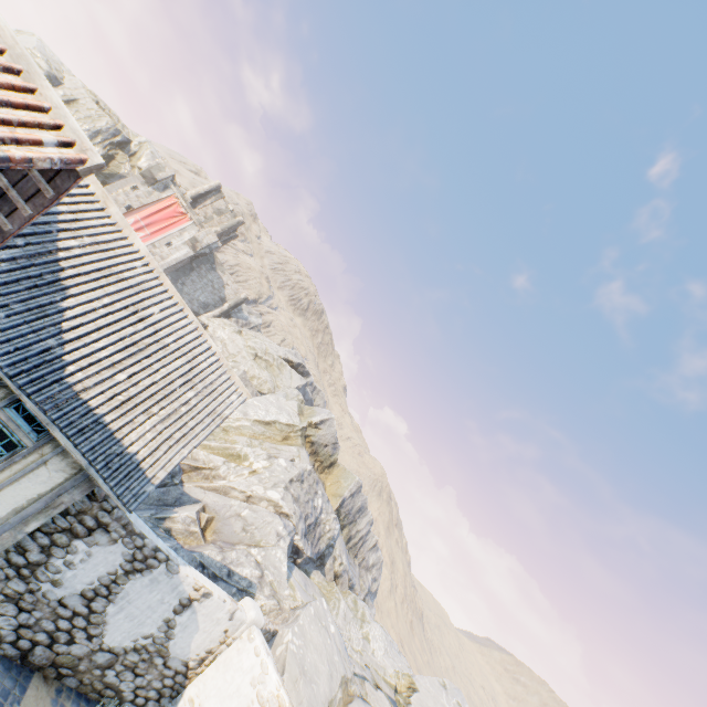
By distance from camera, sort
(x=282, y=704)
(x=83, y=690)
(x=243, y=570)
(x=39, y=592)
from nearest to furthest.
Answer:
(x=39, y=592), (x=83, y=690), (x=282, y=704), (x=243, y=570)

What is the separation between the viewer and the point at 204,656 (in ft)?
29.7

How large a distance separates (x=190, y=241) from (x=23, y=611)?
120ft

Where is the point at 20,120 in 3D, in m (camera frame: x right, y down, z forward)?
(-3.61, -2.52, 3.83)

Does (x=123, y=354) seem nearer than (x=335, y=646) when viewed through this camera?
Yes

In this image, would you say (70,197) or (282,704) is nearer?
(70,197)

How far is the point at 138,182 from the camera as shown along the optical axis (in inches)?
1391

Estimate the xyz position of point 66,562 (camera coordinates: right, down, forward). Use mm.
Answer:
(-5582, 4076, 6883)

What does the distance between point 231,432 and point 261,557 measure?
14.6 metres

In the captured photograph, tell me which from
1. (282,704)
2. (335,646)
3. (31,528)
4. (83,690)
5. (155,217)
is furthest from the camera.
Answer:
(155,217)

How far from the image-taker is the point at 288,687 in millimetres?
9781

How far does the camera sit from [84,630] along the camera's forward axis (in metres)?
7.39

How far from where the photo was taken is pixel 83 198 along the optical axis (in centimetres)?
792

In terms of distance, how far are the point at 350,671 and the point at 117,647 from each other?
8633mm

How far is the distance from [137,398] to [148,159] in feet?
141

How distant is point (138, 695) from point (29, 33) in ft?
191

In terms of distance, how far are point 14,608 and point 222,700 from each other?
532 centimetres

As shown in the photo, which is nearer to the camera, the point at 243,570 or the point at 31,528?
the point at 31,528

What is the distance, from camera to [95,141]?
3466 cm

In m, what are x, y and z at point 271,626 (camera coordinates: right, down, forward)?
(-2.60, 8.65, 11.19)

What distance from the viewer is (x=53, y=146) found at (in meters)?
4.06

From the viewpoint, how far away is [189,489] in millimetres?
17719

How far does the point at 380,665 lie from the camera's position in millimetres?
17047
